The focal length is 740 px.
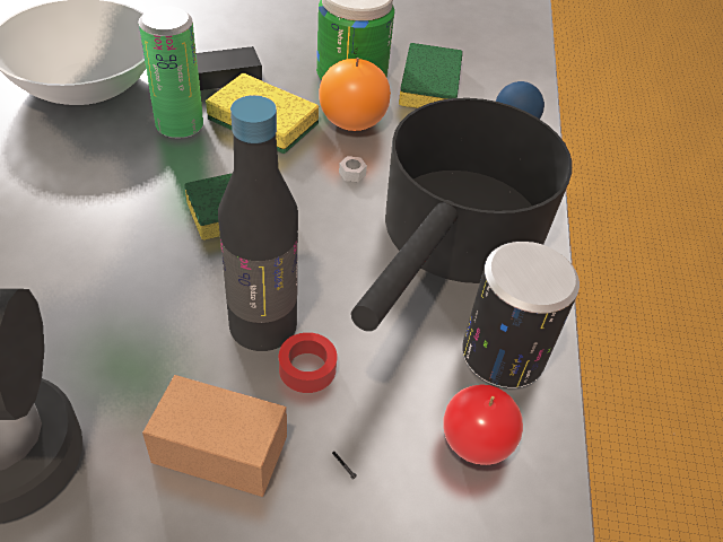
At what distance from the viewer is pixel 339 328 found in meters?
0.662

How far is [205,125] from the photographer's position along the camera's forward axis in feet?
2.764

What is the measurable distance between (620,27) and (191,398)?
2.401 m

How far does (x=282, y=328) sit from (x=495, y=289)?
0.183m

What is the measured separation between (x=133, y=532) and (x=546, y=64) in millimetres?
764

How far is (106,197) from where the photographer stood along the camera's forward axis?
2.472ft

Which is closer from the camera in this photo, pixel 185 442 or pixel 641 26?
pixel 185 442

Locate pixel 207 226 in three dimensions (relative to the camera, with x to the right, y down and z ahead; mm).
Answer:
(-148, -43, 709)

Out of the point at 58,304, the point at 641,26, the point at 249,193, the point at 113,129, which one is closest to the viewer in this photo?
the point at 249,193

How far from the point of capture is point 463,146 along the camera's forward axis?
31.15 inches

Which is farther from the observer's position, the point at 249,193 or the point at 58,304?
the point at 58,304

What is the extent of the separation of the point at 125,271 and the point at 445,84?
0.439 meters

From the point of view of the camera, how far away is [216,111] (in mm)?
832

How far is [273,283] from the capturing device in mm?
578

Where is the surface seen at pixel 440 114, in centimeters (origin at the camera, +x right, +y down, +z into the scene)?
(8.0, -16.0, 75.5)

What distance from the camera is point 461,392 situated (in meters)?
0.571

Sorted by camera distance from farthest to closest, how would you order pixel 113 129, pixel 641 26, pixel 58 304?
pixel 641 26
pixel 113 129
pixel 58 304

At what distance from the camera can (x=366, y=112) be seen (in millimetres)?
811

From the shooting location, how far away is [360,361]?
639 millimetres

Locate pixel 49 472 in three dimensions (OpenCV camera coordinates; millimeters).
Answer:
(-219, 141, 518)

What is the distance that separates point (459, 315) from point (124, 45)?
1.779 ft

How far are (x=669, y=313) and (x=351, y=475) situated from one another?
130.9 centimetres

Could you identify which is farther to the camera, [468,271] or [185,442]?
[468,271]
